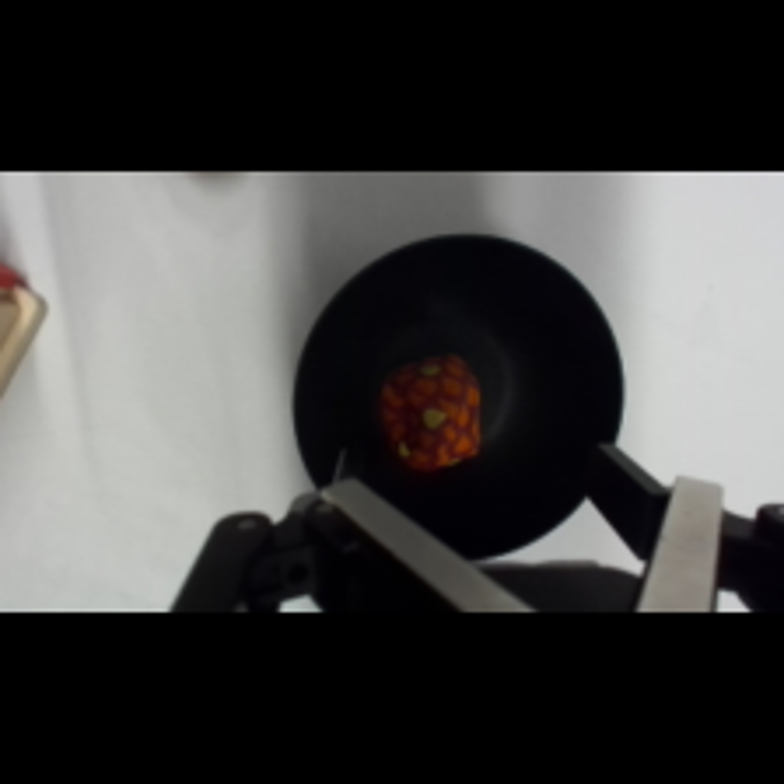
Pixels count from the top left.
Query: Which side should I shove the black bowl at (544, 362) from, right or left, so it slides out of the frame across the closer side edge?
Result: left
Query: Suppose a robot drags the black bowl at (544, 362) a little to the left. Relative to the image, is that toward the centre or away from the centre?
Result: toward the centre
